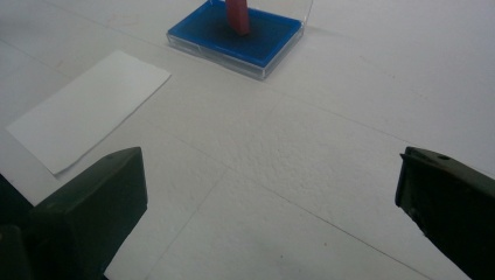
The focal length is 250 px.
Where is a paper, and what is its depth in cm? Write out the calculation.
Location: (69, 123)
Opposite edges: (31, 151), (153, 65)
Apparent span = √((153 - 31)² + (151 - 65)²) = 149 px
Real span ≈ 14.4 cm
Distance = focal length · real span / apparent span = 250 · 14.4 / 149 = 24.2 cm
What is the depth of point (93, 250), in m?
0.064
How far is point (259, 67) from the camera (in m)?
0.250
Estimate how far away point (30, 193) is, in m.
0.209
